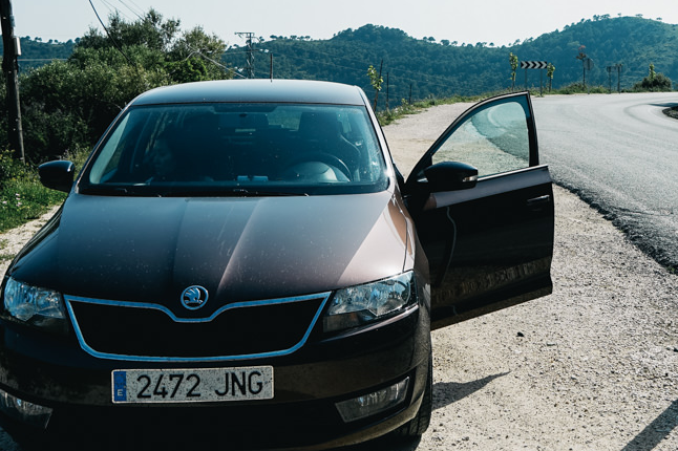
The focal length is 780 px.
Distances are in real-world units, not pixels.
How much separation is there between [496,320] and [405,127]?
22.5 metres

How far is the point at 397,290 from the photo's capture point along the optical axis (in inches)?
120

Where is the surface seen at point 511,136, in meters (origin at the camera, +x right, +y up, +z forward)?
(0.95, 0.48, 4.19)

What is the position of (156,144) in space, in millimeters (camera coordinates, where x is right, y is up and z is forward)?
(-938, 439, 4232)

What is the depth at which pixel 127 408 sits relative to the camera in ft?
9.18

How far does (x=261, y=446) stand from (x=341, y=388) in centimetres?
32

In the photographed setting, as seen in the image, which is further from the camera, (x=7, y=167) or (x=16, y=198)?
(x=7, y=167)

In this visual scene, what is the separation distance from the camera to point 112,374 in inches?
111

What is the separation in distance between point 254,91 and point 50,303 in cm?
202

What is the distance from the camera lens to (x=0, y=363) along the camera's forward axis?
306cm

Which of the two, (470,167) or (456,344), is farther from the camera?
(456,344)

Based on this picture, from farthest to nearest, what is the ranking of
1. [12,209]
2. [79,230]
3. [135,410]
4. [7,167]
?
[7,167] > [12,209] > [79,230] > [135,410]

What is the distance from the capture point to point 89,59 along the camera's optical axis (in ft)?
127

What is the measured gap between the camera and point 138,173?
13.4 ft

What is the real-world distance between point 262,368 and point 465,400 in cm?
148

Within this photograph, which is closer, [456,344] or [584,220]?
[456,344]

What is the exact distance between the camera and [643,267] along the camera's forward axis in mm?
6076

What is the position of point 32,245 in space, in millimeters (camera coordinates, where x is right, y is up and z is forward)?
(-1263, -67, 3499)

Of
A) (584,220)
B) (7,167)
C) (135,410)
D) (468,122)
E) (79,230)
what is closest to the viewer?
(135,410)

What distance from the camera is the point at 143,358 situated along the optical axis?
2808mm

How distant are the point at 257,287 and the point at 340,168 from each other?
1260mm

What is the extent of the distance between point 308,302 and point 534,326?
249 centimetres

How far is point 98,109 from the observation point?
34199mm
